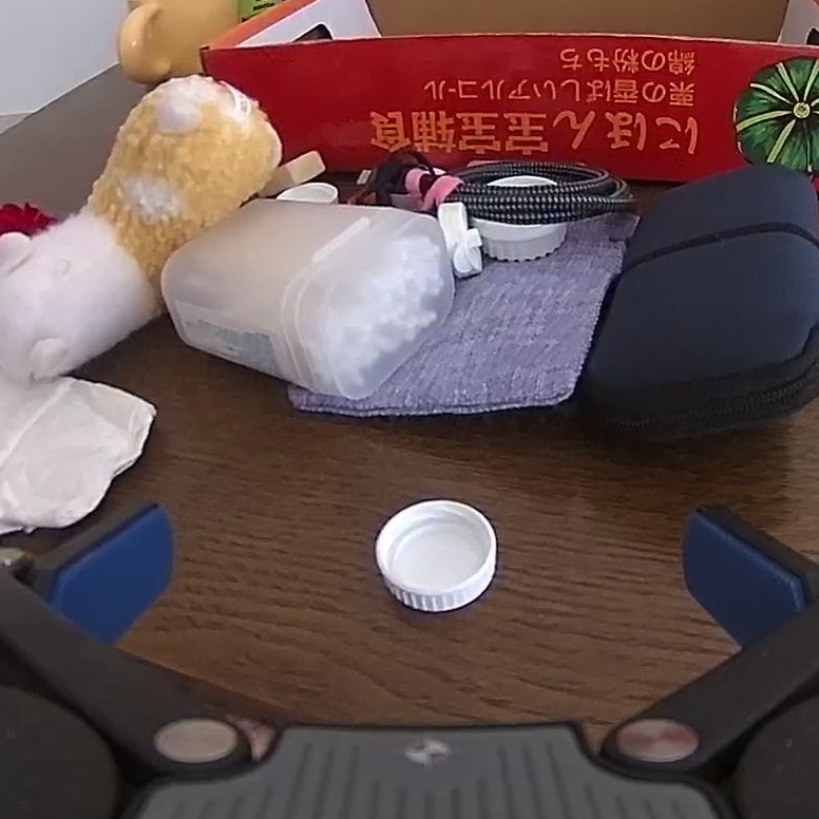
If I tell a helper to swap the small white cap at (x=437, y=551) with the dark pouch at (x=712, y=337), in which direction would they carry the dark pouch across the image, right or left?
left
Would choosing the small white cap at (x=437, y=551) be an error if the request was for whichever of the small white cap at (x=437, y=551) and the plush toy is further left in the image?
yes
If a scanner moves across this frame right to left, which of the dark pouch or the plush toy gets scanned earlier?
the dark pouch
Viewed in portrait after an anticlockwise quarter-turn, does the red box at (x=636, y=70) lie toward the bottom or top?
top
